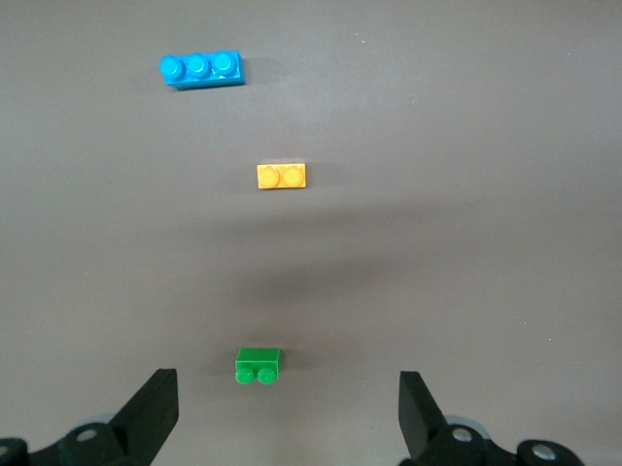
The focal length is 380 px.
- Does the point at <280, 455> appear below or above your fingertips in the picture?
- Below.
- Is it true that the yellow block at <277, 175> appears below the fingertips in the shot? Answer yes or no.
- No.
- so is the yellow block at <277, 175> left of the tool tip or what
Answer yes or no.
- yes
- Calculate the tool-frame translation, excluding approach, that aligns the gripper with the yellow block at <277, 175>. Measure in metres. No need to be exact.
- Left: 0.04 meters, up: 0.11 meters.
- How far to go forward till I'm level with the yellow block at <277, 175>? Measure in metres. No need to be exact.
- 0.33 meters.
